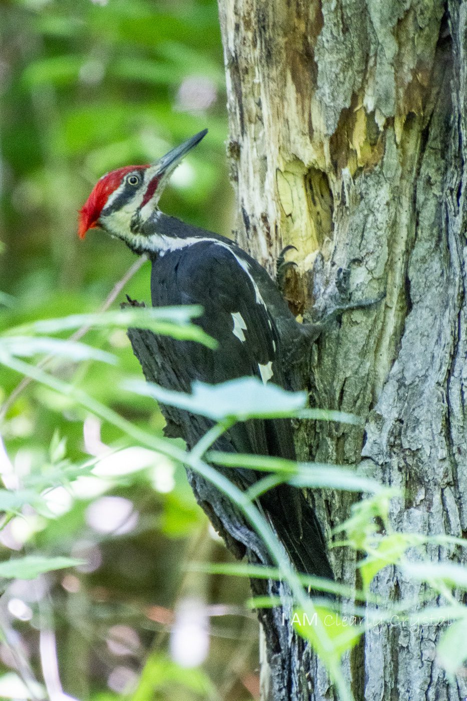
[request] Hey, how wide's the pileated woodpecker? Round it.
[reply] 14 cm
